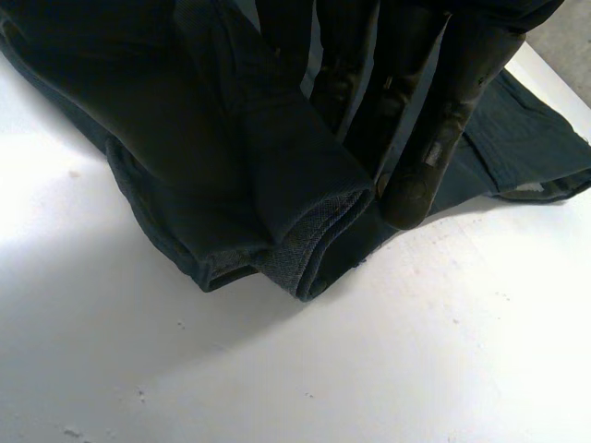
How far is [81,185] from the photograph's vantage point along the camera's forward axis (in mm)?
127

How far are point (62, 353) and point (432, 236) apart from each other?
0.166 m

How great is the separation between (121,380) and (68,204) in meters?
0.061

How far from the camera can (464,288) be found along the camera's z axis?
0.595 feet

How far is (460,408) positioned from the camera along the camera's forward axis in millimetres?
147

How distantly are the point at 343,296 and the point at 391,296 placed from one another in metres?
0.024

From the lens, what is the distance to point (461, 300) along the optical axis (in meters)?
0.176

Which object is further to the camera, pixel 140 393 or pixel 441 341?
pixel 441 341

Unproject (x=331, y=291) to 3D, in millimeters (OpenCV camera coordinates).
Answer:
(16, 29, 146)

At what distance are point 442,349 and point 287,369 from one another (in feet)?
0.242

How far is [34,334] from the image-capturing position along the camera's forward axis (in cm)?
10.2

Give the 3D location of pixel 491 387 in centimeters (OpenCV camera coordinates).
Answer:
(8.8, 7.4, 15.8)

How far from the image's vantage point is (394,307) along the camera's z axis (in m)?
0.156

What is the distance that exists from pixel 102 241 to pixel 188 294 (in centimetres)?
3.4

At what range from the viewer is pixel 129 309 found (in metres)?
0.114

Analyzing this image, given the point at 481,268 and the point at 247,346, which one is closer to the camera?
the point at 247,346

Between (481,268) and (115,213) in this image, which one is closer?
(115,213)

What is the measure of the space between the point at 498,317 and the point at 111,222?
18.2 cm

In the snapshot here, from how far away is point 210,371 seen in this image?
0.115 metres

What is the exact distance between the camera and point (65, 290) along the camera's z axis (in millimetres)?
110

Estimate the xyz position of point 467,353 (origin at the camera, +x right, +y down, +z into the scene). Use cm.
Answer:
(7.8, 6.1, 16.1)
